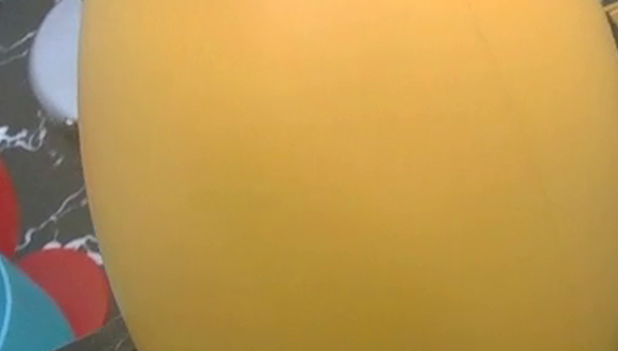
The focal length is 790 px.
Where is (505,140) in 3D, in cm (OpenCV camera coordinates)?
(1.8, -0.3, 7.2)

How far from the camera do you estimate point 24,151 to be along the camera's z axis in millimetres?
514

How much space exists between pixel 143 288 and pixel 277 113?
0.029 m

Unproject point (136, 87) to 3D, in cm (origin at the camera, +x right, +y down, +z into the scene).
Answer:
(-1.7, -0.9, 8.0)

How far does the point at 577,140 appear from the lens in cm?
7.5

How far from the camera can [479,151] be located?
0.071 m

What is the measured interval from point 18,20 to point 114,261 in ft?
1.729

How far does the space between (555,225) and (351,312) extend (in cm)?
2.2

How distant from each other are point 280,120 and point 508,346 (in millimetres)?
33

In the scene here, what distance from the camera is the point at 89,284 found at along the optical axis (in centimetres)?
45.3

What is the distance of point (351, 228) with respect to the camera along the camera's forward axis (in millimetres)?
73

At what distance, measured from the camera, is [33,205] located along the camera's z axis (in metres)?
0.490

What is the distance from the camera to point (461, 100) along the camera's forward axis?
70mm

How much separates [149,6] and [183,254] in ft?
0.080

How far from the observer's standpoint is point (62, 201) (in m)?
0.488

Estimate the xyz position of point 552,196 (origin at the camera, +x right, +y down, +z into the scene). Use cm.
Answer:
(2.4, 0.2, 7.4)

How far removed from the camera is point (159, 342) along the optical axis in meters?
0.090

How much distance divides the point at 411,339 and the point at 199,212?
0.079 ft
